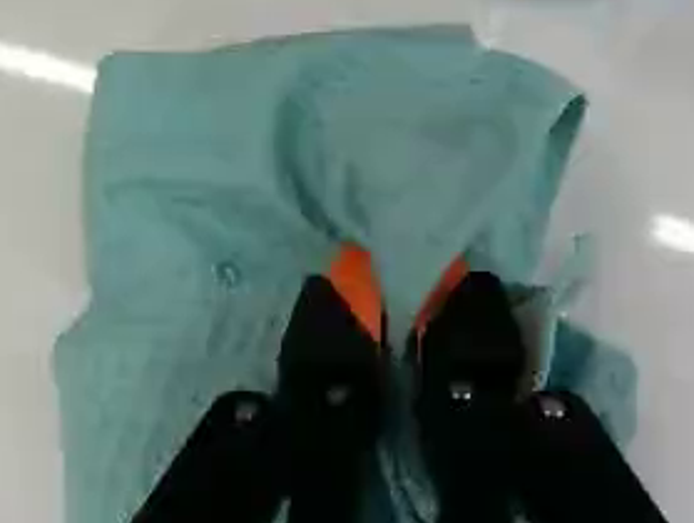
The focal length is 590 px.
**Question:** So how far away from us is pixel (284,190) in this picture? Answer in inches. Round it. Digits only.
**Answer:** 8

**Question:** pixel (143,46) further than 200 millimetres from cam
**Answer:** Yes.

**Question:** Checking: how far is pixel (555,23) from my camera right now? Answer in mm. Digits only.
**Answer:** 248

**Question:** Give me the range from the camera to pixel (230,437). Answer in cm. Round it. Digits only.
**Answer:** 13

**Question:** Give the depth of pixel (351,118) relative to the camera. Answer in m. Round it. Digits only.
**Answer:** 0.21

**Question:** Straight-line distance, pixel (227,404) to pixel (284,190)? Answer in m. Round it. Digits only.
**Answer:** 0.09

